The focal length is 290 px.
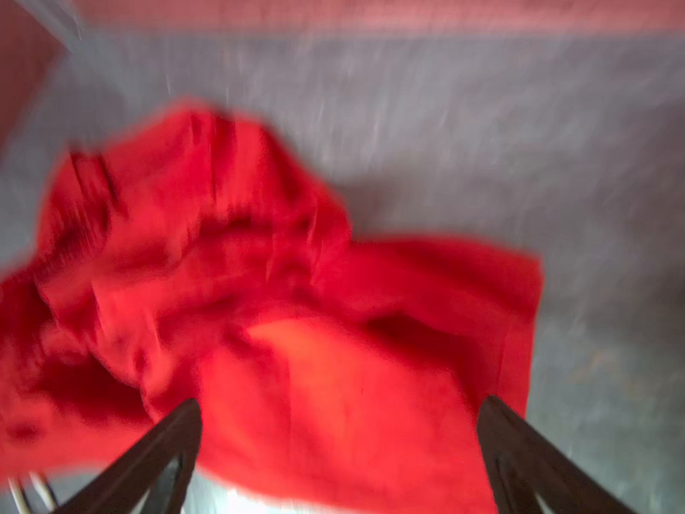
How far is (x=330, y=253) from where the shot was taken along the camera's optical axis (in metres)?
0.232

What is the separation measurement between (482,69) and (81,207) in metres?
0.452

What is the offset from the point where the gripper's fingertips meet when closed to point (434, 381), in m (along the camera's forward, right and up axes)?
(0.093, 0.062, -0.025)

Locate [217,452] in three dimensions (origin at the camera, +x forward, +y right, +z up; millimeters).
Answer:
(192, -83, -122)

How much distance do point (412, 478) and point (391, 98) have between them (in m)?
0.319

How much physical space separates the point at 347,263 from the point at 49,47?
68.0 centimetres

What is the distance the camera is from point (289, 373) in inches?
8.00

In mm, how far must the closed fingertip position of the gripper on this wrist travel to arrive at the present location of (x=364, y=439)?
113

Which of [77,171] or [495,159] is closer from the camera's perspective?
[495,159]

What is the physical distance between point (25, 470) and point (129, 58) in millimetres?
487

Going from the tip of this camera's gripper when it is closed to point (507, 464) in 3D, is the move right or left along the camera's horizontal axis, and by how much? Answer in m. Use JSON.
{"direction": "right", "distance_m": 0.046}

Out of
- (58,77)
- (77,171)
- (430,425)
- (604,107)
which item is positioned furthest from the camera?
(58,77)

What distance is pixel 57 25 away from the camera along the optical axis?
1.592ft

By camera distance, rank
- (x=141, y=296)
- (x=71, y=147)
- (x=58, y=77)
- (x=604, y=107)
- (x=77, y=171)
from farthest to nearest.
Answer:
(x=58, y=77) > (x=71, y=147) > (x=77, y=171) > (x=604, y=107) > (x=141, y=296)

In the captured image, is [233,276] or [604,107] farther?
[604,107]

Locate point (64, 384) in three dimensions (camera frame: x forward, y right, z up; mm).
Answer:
(224, -220, -94)

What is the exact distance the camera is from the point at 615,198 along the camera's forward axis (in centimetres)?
24.4

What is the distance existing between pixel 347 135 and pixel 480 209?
0.153m

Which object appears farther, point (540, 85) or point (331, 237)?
point (540, 85)

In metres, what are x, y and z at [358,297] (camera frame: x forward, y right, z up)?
(0.215, 0.011, -0.028)

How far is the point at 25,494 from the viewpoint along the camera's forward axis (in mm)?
266

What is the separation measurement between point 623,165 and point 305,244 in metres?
0.277

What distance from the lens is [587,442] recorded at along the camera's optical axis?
0.671 ft

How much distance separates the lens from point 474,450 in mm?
177

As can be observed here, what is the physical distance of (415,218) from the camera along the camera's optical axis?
0.270 meters

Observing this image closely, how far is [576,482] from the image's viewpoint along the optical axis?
64mm

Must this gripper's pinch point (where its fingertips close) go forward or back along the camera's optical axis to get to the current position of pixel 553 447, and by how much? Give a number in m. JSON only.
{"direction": "back", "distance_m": 0.023}
